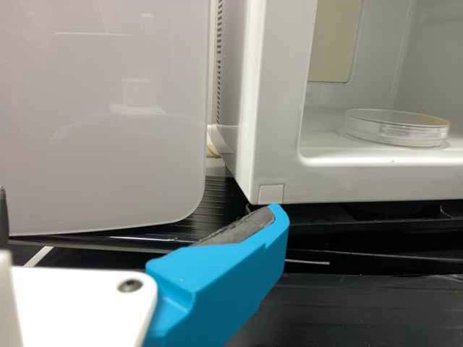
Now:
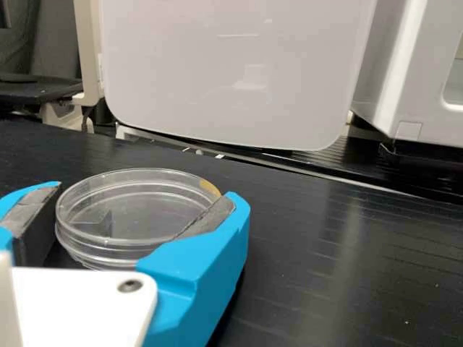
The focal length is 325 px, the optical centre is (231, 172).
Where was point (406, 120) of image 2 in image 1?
[267, 183]
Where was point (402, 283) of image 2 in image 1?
out of view
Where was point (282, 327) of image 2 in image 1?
out of view
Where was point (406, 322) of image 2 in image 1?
out of view
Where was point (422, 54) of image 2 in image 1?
[268, 109]
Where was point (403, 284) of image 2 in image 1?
out of view
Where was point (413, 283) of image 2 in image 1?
out of view
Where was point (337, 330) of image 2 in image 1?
out of view
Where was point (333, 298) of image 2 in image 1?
out of view
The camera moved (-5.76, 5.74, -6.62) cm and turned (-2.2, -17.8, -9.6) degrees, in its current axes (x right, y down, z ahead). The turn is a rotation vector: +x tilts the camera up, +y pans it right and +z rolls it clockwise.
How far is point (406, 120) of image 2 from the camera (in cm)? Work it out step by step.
In image 1: (267, 183)
Lens distortion: small
Without the rotation = (267, 183) rotated by (2.2, 17.8, 9.6) degrees = (374, 186)
Disparity in y = 186 − 120 = 66 px
Pixels from centre = 186 − 172 = 14 px
Depth = (focal length × move down − pixels from centre × move ahead) / disparity = (325 × 5.74 − 14 × (-6.62)) / 66 = (1865.5 − (-92.68)) / 66 = 1958.18 / 66 = 29.7 cm
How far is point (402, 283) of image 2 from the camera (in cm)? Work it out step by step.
In image 1: out of view, so can't triangulate
Depth by eye ≈ 15.8 cm
